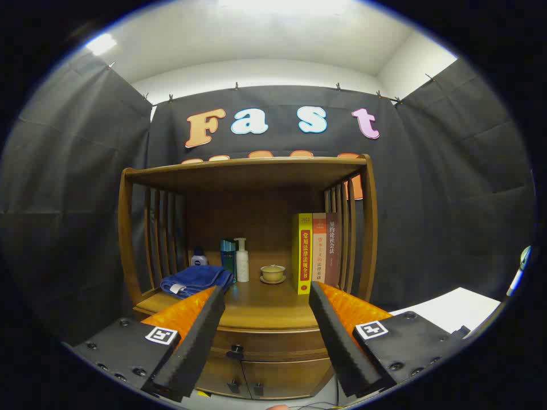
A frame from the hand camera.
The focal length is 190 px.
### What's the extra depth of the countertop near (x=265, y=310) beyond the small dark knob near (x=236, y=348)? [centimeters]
About 10.4 cm.

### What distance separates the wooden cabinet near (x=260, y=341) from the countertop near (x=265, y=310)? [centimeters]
About 11.4 cm.

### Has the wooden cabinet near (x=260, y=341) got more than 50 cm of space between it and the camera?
No.

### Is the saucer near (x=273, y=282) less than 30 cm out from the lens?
No.

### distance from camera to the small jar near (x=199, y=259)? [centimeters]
About 66.0 cm.

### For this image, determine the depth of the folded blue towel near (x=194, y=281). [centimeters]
About 47.9 cm.

